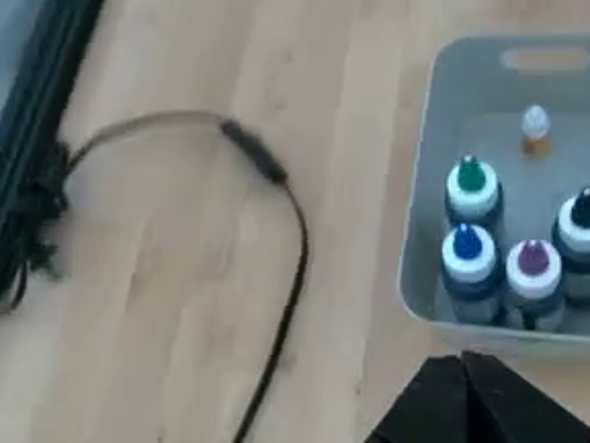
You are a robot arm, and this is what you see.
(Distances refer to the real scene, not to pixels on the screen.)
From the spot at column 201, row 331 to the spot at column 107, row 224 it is 13 cm.
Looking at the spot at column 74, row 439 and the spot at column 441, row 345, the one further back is the spot at column 74, row 439.
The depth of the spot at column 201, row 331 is 48 cm.
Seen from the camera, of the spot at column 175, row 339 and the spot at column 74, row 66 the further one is the spot at column 74, row 66.
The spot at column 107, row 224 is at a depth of 54 cm.
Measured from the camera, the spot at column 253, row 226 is 50 cm away.
